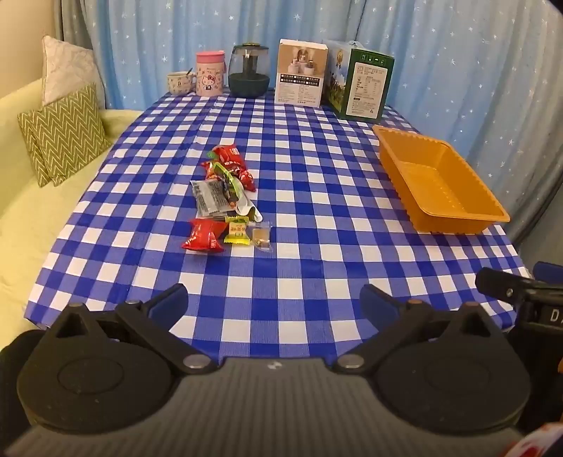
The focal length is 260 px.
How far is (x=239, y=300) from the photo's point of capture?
0.887 feet

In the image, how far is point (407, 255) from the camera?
332 millimetres

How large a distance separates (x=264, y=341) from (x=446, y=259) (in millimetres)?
288

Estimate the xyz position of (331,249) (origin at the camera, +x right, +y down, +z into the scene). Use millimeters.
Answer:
(73, 34, 331)

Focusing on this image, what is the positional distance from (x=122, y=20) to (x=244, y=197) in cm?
123.5

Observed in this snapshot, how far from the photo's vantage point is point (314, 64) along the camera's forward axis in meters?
0.613

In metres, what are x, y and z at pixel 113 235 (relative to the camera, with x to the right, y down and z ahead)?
(-0.221, 0.017, 0.311)

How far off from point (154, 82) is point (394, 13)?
1082 mm

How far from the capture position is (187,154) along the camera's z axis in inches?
18.12

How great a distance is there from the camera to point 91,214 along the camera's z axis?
13.11 inches

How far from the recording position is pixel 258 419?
0.137 feet

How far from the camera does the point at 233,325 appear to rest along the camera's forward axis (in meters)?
0.248

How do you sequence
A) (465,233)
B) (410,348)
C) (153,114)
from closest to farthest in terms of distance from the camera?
(410,348) < (465,233) < (153,114)

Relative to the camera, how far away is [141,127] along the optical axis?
0.532 m

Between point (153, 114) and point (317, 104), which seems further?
point (317, 104)

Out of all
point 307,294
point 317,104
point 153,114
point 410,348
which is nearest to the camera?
point 410,348

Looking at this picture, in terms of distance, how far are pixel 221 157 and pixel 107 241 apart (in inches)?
9.26

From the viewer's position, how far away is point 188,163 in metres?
0.442

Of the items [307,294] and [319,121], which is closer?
[307,294]

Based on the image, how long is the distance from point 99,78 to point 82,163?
484 millimetres

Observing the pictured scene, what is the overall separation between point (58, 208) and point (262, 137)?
2.866 ft

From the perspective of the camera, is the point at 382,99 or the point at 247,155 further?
the point at 382,99

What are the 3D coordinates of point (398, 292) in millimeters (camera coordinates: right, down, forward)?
(152, 86, 288)
